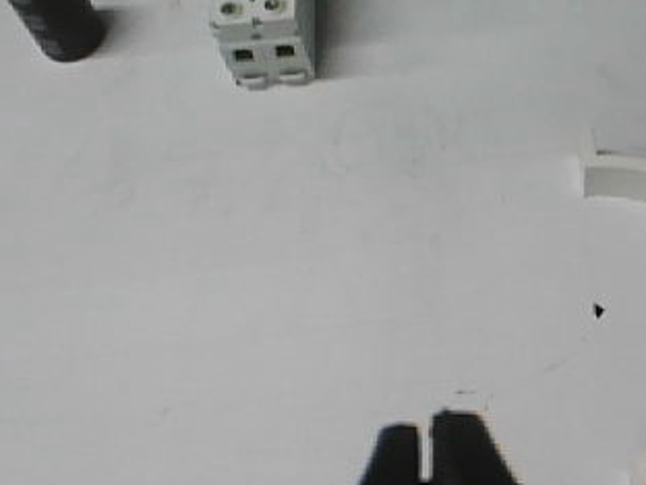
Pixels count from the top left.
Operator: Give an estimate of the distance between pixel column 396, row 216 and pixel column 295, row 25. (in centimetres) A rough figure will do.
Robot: 9 centimetres
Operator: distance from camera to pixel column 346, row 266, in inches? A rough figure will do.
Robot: 15 inches
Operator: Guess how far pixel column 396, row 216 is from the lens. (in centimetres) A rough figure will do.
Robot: 40 centimetres
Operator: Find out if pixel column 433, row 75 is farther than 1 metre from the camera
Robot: no
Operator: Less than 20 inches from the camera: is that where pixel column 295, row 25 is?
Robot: yes
